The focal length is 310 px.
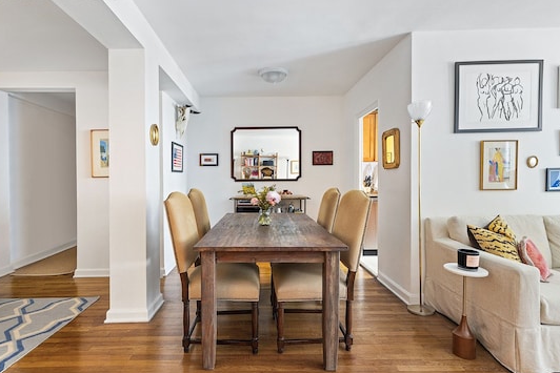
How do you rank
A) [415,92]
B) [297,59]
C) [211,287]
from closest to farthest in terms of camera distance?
1. [211,287]
2. [415,92]
3. [297,59]

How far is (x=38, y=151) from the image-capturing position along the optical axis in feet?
14.0

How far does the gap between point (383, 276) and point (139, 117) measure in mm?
2905

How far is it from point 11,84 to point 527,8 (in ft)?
17.1

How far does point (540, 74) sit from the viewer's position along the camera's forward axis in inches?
106

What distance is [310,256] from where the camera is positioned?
1850 millimetres

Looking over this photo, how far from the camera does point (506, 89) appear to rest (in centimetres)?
270

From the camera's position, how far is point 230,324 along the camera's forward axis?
8.08ft

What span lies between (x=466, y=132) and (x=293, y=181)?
270 centimetres

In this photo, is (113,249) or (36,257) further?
(36,257)

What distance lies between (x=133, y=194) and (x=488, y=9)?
3159mm

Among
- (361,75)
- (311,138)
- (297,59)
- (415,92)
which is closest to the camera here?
(415,92)

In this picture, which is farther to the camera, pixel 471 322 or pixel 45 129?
pixel 45 129

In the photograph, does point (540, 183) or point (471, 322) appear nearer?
point (471, 322)

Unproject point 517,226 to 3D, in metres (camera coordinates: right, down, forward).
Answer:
(1.94, 0.33, 2.57)

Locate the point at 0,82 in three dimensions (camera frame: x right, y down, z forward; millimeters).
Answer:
(-3279, -1223, 3476)

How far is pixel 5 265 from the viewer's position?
12.0ft

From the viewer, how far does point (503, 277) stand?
1.89 metres

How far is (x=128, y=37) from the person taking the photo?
2.21m

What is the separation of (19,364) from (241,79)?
3.42 metres

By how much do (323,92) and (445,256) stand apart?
3104 millimetres

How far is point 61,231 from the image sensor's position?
487 cm

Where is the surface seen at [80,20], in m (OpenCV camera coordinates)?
(-1.33, -1.11, 1.99)
